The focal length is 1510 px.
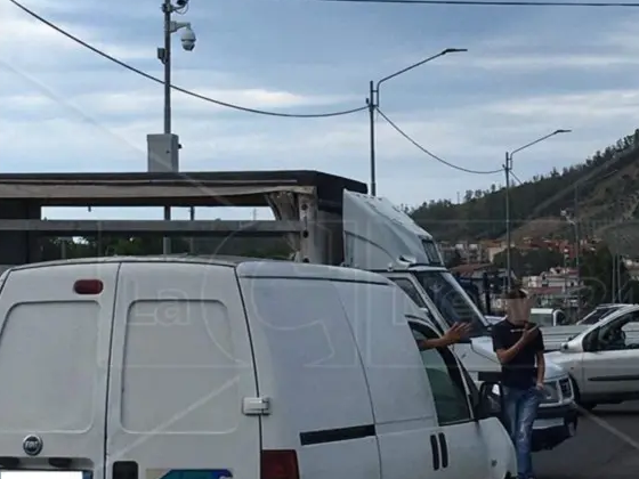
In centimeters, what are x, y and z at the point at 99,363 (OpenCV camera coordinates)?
(-98, 55, 677)

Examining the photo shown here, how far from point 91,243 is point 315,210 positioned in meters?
2.99

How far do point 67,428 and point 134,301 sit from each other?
0.63 meters

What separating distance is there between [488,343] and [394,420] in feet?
24.9

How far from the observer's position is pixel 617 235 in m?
76.9

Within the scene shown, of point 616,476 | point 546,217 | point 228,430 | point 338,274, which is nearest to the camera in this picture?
point 228,430

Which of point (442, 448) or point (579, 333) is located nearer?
point (442, 448)

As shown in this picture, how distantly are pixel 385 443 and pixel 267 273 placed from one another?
3.60ft

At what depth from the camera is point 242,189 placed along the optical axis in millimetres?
14731

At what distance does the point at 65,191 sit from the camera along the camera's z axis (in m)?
15.3

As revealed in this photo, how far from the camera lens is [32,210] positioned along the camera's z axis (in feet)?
52.8

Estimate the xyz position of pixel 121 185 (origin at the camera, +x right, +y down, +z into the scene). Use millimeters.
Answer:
(-1978, -540, 15258)

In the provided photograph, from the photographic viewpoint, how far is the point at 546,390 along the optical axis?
47.6 feet

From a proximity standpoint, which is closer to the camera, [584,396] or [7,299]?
[7,299]

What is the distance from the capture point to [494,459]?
8.93m

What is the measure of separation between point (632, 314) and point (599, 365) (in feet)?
3.27

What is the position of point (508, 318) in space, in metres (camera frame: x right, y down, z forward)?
(1.65, 0.69, 13.11)

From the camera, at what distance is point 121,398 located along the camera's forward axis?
6.70 meters

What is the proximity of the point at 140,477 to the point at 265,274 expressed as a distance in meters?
1.07

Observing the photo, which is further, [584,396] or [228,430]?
[584,396]

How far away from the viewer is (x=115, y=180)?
1521 centimetres

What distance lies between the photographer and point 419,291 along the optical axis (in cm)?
1457

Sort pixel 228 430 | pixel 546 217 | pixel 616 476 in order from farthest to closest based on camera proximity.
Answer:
pixel 546 217 > pixel 616 476 > pixel 228 430
